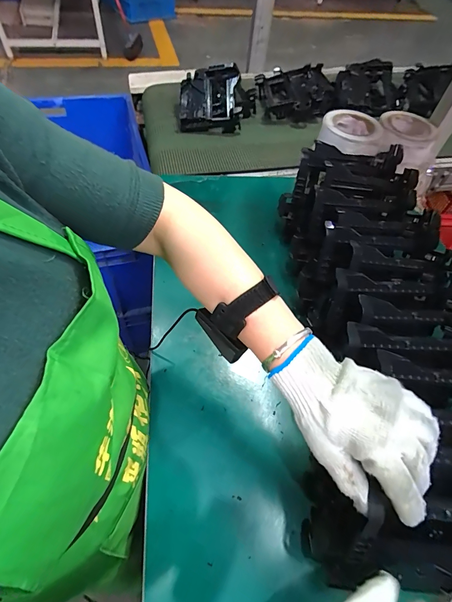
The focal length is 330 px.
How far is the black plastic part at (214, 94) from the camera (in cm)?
90.1
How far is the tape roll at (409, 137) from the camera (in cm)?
68.0
